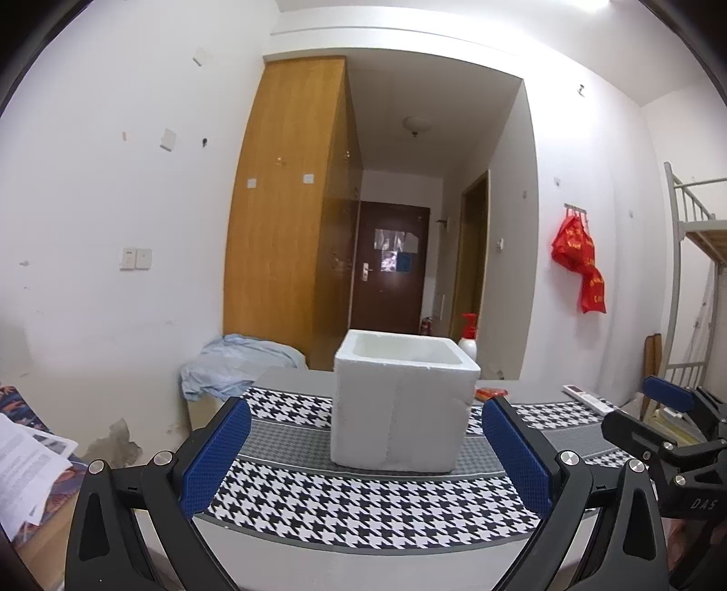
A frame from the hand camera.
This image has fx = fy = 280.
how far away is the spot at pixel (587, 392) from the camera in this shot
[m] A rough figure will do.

0.6

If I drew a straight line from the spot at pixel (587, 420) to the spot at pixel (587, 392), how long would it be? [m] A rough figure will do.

0.2

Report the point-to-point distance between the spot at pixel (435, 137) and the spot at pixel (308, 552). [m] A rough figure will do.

3.3

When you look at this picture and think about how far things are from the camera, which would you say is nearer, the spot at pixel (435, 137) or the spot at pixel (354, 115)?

spot at pixel (354, 115)

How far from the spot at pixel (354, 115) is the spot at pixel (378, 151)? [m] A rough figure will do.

1.0

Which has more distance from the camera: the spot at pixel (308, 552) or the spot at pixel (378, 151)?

spot at pixel (378, 151)

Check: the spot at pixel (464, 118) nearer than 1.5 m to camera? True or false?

False.

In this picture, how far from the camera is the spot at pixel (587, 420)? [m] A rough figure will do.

0.5

